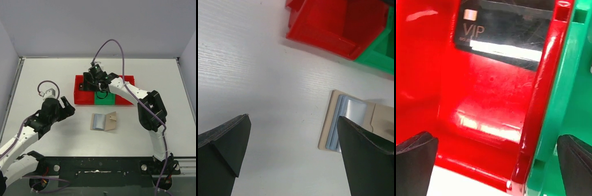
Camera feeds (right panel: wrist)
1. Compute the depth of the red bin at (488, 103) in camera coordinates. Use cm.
about 22.9 cm
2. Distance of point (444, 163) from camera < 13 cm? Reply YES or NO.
NO
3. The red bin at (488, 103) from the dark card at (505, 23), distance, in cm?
about 7.2 cm
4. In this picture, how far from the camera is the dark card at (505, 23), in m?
about 0.214 m
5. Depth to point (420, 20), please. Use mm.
about 201 mm
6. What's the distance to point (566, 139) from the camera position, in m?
about 0.131 m
